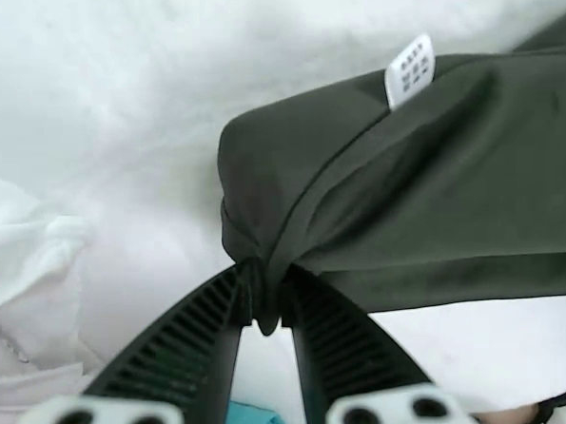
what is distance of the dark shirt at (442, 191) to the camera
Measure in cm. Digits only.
15.7
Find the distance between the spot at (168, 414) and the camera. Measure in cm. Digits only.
7.2
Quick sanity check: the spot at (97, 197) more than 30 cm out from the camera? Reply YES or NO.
NO
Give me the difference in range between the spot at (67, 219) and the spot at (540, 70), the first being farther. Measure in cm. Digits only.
2.7
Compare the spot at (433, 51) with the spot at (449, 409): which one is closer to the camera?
spot at (449, 409)
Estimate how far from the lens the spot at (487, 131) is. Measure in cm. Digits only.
14.7
